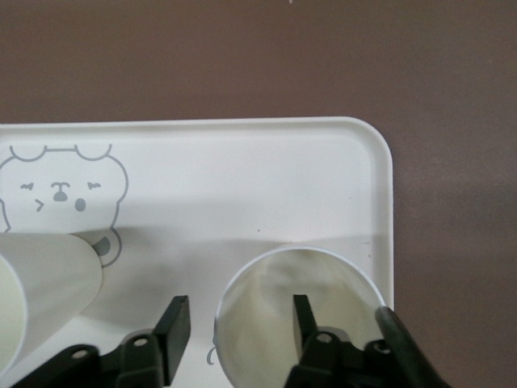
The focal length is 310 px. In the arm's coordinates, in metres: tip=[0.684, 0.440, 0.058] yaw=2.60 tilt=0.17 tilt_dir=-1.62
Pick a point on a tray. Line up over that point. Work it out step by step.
Tray: pixel (176, 201)
Spot straight below the gripper: (245, 296)
Offset right in the image ≈ -0.054 m
Offset up in the image ≈ 0.059 m
Image right, in the arm's axes = (cos(yaw), sin(yaw)) = (cos(2.60), sin(2.60)) = (-0.857, 0.516)
Image up, in the arm's axes = (-sin(yaw), cos(yaw)) = (-0.516, -0.857)
Move = offset right × image right + offset up × image up = -0.054 × (-0.857, 0.516) + 0.059 × (-0.516, -0.857) = (0.016, -0.078) m
Goal = tip + move = (0.684, 0.440) + (0.016, -0.078) = (0.700, 0.362) m
Length of the move = √(0.016² + (-0.078)²) = 0.080 m
Lined up before the move (within 0.02 m)? 0.080 ≥ 0.02, so no
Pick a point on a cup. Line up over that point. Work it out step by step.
Cup: pixel (255, 347)
Spot straight below the gripper: (245, 296)
Offset right in the image ≈ 0.007 m
Offset up in the image ≈ -0.025 m
Image right, in the arm's axes = (cos(yaw), sin(yaw)) = (cos(2.60), sin(2.60)) = (-0.857, 0.516)
Image up, in the arm's axes = (-sin(yaw), cos(yaw)) = (-0.516, -0.857)
Move = offset right × image right + offset up × image up = 0.007 × (-0.857, 0.516) + (-0.025) × (-0.516, -0.857) = (0.007, 0.025) m
Goal = tip + move = (0.684, 0.440) + (0.007, 0.025) = (0.691, 0.465) m
Length of the move = √(0.007² + 0.025²) = 0.026 m
Lined up before the move (within 0.02 m)? 0.026 ≥ 0.02, so no
